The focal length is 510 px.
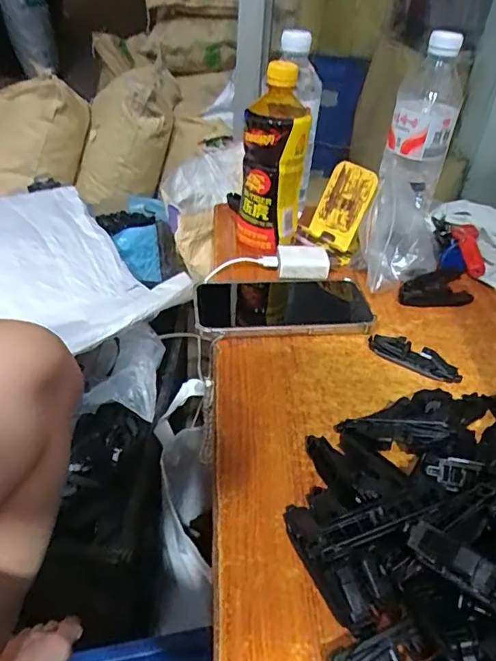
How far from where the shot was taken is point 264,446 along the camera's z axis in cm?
36.5

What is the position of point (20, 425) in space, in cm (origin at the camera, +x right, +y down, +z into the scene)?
(-15.6, 6.5, 35.2)

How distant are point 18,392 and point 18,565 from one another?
0.423ft

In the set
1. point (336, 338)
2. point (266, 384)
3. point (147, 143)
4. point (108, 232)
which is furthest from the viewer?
point (147, 143)

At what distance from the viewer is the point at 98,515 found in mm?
682

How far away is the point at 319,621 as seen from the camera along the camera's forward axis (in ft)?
0.898

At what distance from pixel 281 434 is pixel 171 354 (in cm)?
54.3

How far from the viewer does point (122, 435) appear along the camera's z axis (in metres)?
0.797

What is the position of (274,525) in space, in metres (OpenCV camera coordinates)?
(0.016, 0.120, 0.316)

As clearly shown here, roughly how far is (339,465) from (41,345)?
0.232m

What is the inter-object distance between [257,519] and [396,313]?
0.909 ft

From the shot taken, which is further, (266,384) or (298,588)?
(266,384)

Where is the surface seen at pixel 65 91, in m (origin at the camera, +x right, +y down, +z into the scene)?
(-0.448, -0.589, 1.260)

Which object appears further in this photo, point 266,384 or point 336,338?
point 336,338

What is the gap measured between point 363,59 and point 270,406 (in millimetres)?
1531

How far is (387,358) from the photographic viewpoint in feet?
1.478

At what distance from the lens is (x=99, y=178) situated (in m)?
1.404

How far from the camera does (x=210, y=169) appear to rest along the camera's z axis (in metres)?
0.951

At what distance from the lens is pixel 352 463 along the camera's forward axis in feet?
1.070

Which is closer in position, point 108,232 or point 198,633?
point 198,633

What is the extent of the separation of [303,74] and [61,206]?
60.1cm

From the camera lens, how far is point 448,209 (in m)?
0.663

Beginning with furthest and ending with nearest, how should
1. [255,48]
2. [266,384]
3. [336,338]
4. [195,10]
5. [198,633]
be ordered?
1. [195,10]
2. [255,48]
3. [198,633]
4. [336,338]
5. [266,384]
